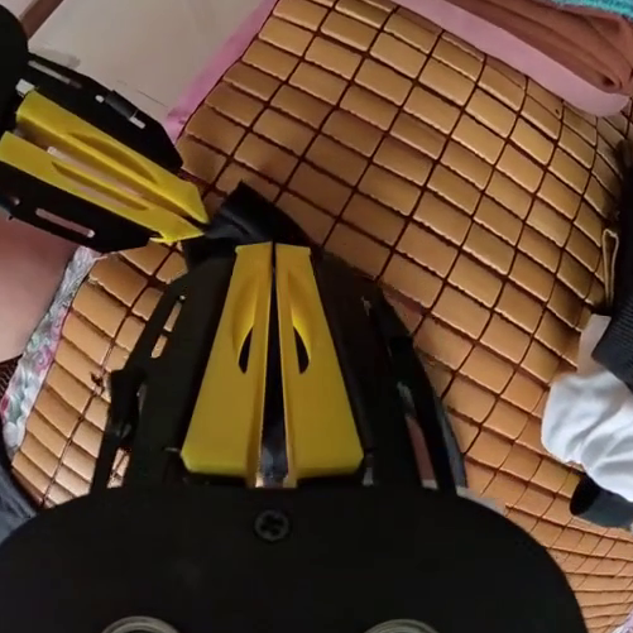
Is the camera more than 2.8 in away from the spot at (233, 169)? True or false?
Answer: true
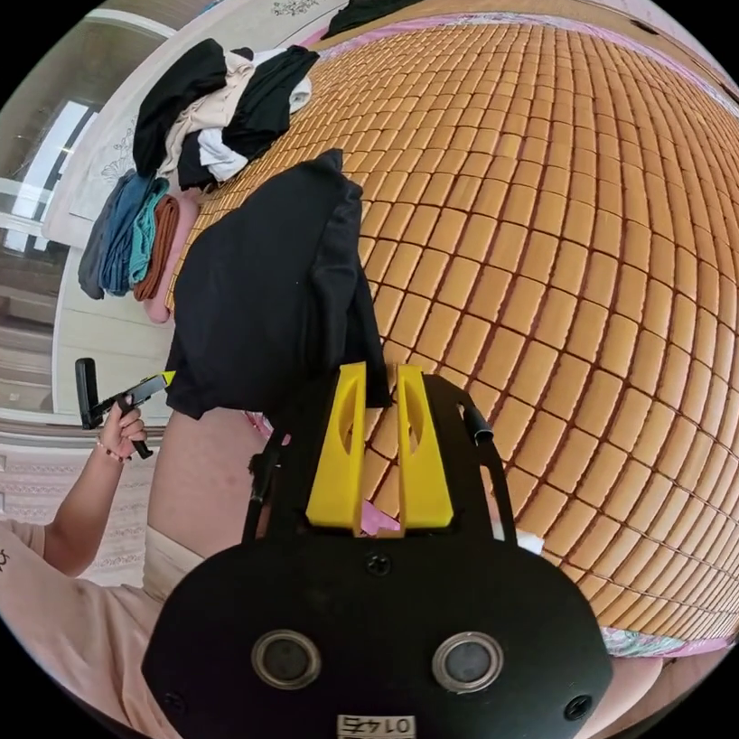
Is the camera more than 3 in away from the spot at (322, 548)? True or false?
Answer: false
